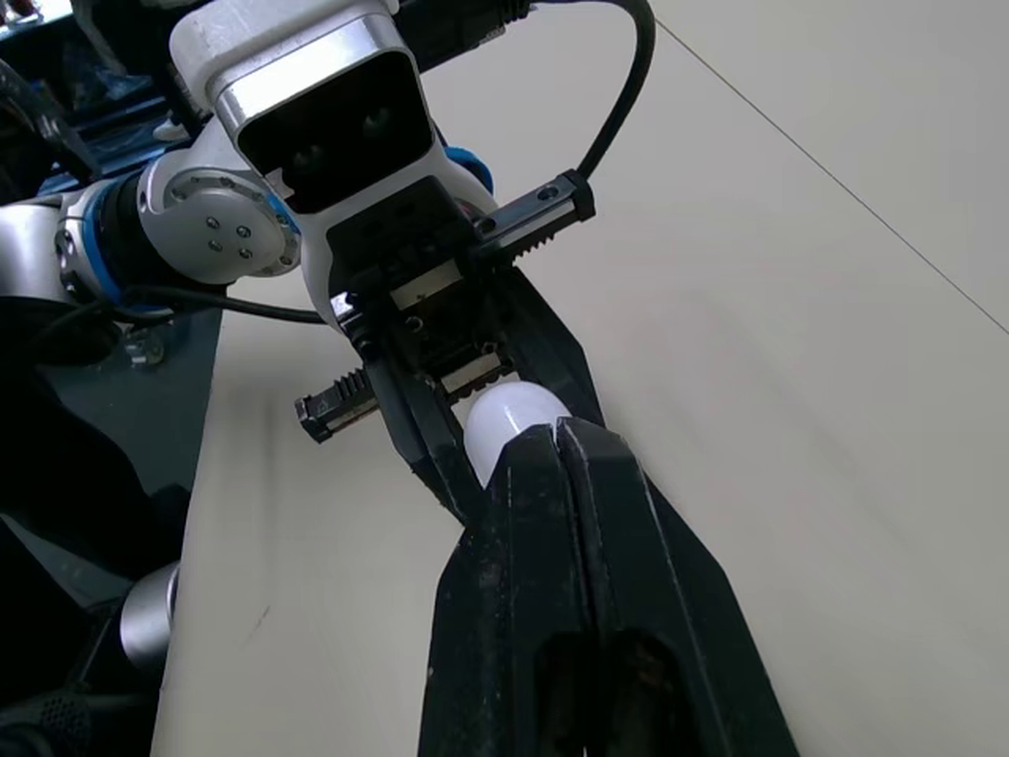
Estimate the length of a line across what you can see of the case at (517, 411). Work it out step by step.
Actual size ≈ 1.9 cm
Edge pixels: (467, 454), (545, 388)
Size in the image = √((545 - 467)² + (454 - 388)²) = 102 px
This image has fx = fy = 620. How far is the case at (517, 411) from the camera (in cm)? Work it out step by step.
Distance from the camera = focal length · actual size / size in the image = 620 · 1.9 / 102 = 11.5 cm
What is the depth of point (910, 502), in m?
0.235
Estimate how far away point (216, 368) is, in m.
0.355
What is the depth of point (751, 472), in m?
0.254
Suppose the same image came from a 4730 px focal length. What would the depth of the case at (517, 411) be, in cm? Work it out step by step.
Distance from the camera = focal length · actual size / size in the image = 4730 · 1.9 / 102 = 88.1 cm
